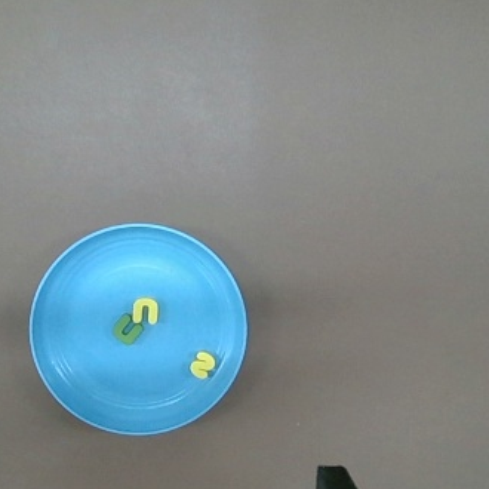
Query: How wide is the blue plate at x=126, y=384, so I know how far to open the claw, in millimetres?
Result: 200mm.
